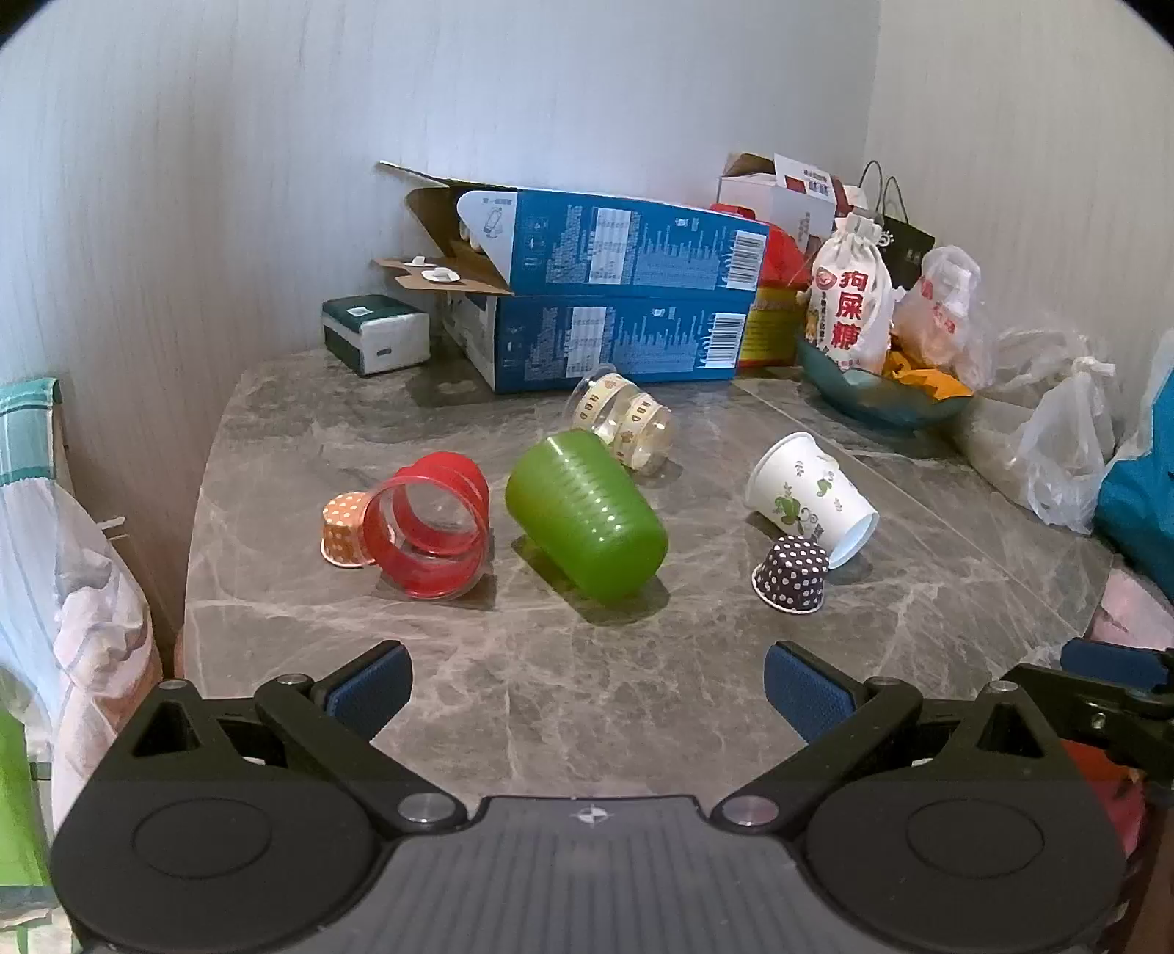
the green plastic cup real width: 6.1 centimetres
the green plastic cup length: 9.7 centimetres
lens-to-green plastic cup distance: 28.7 centimetres
